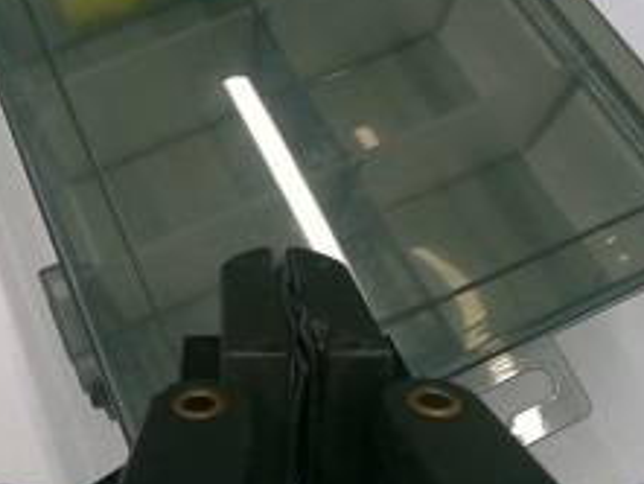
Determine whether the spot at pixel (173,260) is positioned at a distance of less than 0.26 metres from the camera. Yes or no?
Yes
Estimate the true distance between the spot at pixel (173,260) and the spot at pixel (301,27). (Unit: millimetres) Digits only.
77
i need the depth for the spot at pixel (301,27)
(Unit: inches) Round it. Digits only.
7
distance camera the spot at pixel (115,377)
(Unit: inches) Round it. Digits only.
4
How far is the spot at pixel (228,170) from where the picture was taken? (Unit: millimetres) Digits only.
185
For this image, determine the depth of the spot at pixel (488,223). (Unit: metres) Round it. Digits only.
0.19
